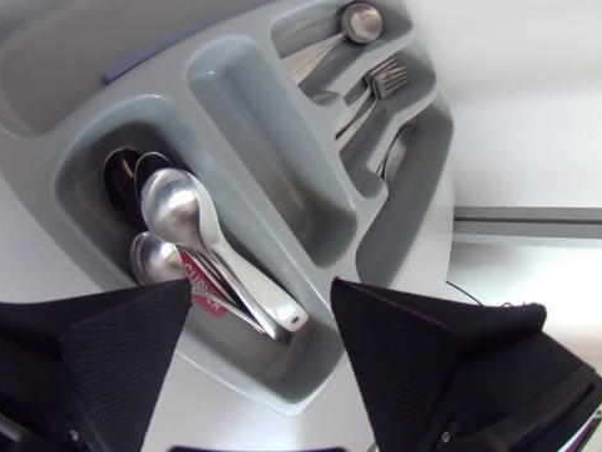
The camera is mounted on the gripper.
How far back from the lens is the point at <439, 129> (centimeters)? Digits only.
30.1
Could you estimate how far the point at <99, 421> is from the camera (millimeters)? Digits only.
41
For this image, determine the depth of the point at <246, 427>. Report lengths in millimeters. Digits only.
171
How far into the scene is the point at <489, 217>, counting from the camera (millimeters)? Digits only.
462
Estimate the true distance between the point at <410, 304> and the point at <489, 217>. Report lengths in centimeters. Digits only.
51.8
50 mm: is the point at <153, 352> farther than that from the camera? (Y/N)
Y
